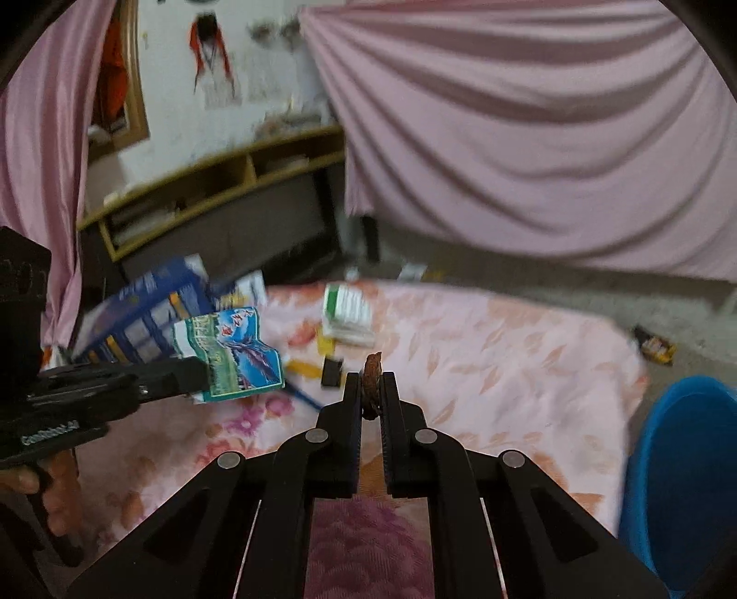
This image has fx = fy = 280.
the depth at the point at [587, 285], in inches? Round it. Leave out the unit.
32

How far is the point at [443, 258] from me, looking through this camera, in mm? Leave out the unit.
1203

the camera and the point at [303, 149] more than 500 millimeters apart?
yes

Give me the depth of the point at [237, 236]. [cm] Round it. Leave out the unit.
118

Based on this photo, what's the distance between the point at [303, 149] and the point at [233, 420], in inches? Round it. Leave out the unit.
44

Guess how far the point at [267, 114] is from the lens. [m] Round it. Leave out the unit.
1.05

